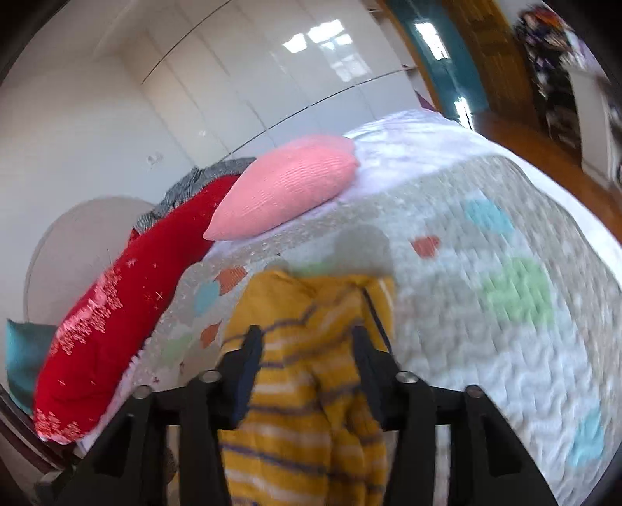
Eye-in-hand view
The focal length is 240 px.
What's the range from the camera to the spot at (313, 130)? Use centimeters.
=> around 163.9 cm
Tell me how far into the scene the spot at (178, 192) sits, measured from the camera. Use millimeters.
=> around 1004 mm
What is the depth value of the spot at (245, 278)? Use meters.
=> around 0.454 m
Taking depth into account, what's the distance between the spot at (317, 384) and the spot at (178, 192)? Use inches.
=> around 44.4 in
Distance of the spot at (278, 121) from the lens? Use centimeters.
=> around 160.5 cm
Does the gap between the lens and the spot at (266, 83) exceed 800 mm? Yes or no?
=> yes
